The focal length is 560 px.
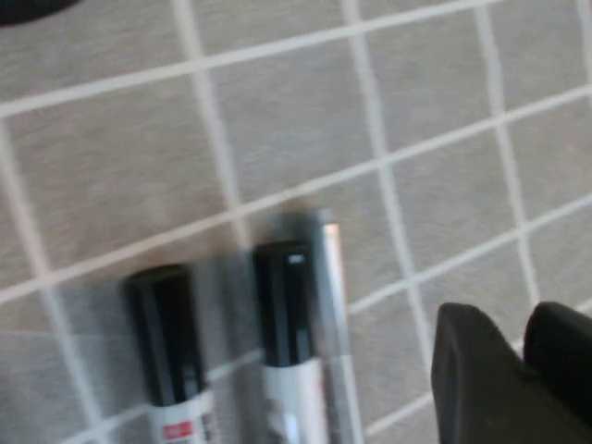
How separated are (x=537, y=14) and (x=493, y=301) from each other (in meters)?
0.096

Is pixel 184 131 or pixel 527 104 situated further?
pixel 527 104

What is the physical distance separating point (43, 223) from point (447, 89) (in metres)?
0.120

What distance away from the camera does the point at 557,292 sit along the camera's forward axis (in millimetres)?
198

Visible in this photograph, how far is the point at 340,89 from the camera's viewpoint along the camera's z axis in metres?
0.156

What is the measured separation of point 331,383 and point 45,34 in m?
0.115

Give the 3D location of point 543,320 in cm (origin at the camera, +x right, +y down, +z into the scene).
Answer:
(4.9, 1.8, 11.0)

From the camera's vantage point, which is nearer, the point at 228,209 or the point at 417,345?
the point at 228,209

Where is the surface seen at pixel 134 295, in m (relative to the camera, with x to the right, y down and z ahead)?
(-0.034, 0.015, 0.125)

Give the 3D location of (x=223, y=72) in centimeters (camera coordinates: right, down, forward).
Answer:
(-1.7, -4.0, 14.2)

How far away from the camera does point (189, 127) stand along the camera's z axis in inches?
5.46

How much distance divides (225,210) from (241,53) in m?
0.040

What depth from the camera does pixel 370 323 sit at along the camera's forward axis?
0.544 ft

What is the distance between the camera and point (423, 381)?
0.575ft

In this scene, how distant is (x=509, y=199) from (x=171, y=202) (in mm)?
112

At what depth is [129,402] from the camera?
137 millimetres

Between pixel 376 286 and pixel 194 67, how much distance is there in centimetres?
7.9

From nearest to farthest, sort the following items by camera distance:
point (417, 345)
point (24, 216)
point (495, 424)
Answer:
point (495, 424)
point (24, 216)
point (417, 345)

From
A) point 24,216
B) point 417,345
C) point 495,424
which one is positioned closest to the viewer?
point 495,424

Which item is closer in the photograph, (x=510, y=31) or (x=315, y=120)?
(x=315, y=120)

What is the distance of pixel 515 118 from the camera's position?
185mm

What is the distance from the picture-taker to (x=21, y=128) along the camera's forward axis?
0.403ft

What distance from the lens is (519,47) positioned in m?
0.184
